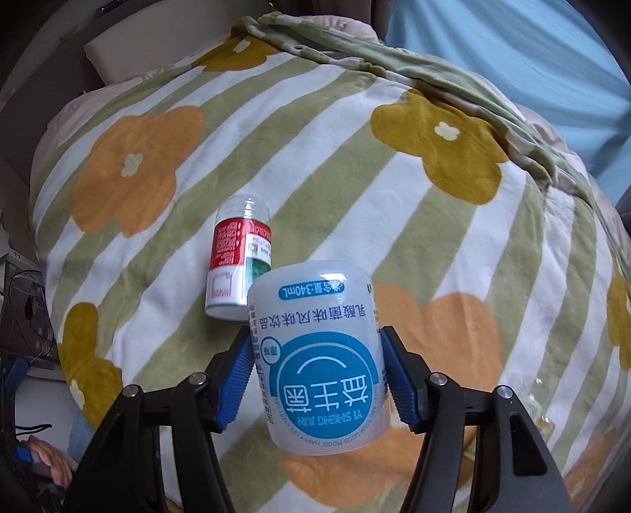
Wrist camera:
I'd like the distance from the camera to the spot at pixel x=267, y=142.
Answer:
0.319 m
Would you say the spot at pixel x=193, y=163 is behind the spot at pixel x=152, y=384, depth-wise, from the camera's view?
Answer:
yep
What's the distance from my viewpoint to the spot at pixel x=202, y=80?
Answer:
0.358 m
